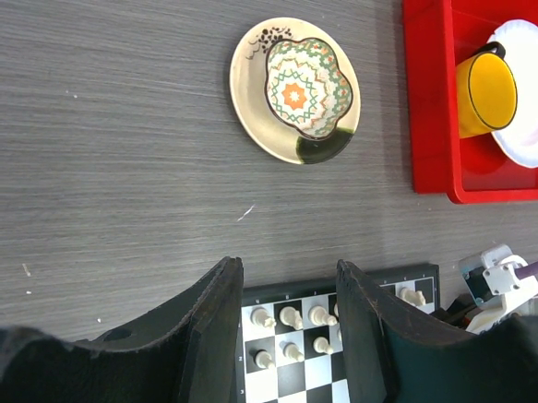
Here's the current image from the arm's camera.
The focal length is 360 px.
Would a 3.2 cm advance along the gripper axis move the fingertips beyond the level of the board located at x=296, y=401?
yes
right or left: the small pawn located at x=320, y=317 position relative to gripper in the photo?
right
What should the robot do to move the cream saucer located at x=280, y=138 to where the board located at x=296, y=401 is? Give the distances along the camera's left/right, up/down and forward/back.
right 1.7 cm, then down 26.8 cm, then back 0.7 cm
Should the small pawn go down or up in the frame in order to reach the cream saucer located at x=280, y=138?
up
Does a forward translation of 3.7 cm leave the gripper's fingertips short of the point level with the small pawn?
yes
